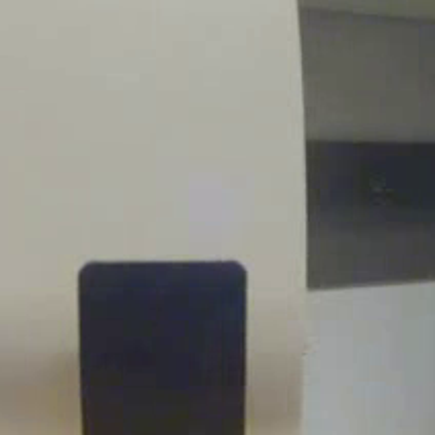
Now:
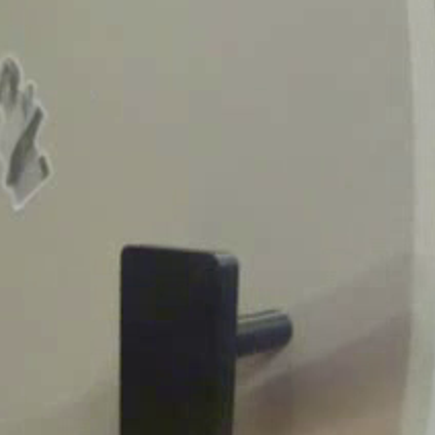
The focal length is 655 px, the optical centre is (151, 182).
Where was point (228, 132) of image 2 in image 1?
[108, 124]
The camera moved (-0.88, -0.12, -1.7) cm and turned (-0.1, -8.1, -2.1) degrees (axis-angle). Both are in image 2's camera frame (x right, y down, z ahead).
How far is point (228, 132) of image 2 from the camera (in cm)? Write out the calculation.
Same point in image 1: (108, 124)
Lens distortion: too large to triangulate
Depth by eye: about 18.4 cm
